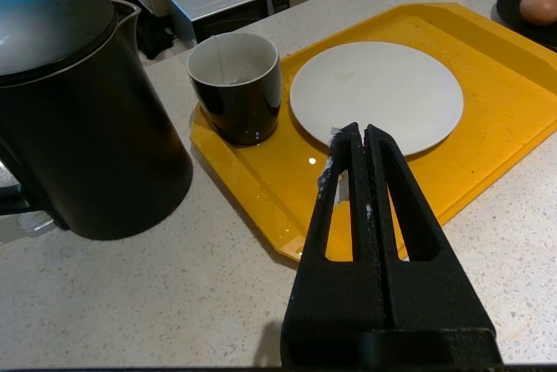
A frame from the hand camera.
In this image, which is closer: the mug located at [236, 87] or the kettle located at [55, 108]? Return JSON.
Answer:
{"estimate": "kettle"}
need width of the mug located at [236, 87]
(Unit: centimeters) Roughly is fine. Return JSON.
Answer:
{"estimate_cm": 8}
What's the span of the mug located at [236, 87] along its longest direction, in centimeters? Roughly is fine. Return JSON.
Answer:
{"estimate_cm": 12}
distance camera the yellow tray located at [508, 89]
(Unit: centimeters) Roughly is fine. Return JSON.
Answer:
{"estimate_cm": 50}
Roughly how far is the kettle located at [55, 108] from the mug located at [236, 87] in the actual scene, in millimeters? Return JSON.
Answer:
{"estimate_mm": 144}
